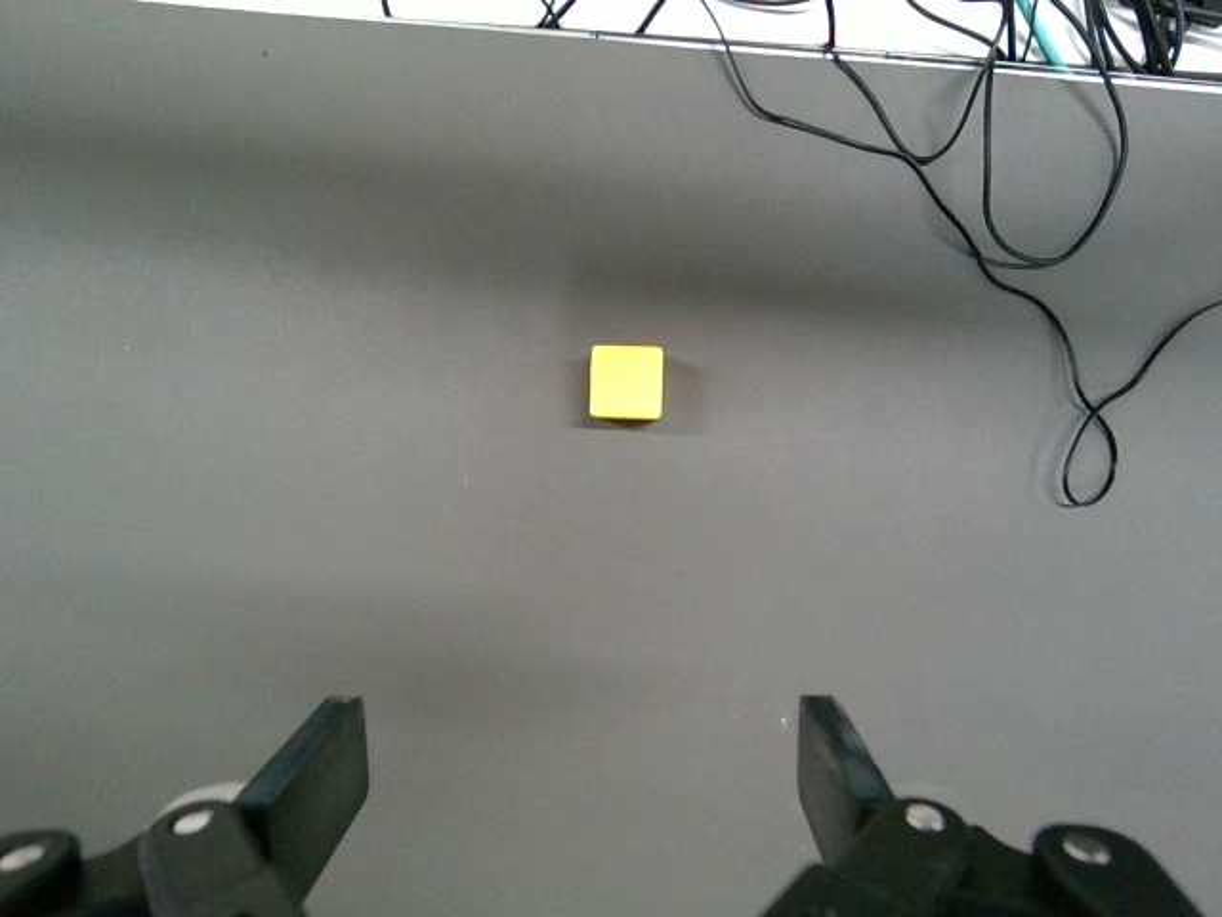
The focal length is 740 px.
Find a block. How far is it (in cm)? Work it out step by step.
Location: (629, 383)
Edge pixels: (627, 344), (627, 425)
Span in pixels = 425 - 344 = 81 px
Actual span ≈ 5.6 cm
Depth = focal length × actual span / span in pixels = 740 × 5.6 / 81 = 51.2 cm
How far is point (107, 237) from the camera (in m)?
0.574
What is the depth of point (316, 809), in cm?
12.9
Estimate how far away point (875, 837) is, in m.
0.103
